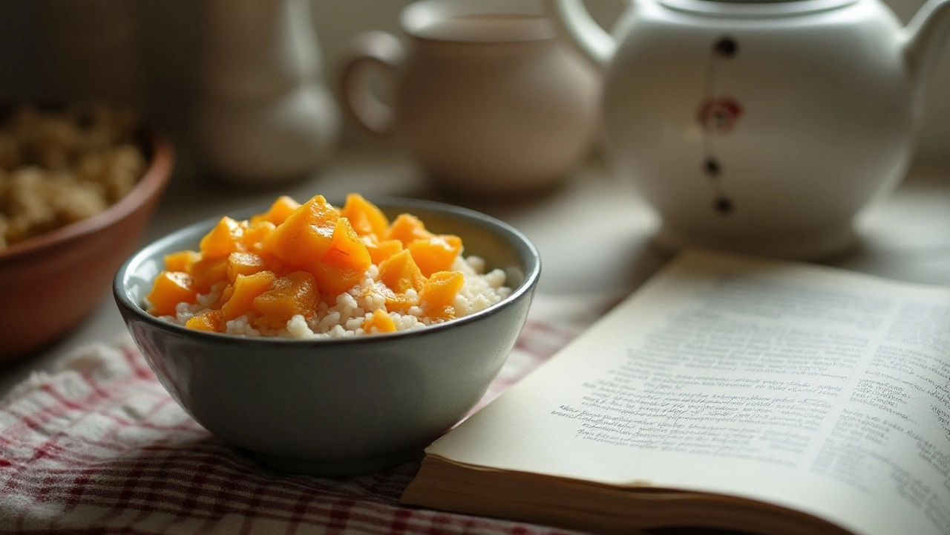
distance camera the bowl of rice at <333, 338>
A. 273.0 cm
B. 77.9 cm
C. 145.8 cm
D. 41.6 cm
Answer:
D
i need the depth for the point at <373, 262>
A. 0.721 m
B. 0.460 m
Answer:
B
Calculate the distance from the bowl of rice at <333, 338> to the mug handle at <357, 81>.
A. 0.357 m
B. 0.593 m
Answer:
A
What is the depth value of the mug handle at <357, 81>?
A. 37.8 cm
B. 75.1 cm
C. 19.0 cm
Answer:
B
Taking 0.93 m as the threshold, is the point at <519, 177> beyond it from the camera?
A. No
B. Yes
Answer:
A
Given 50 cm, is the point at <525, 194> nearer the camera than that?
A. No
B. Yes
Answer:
A
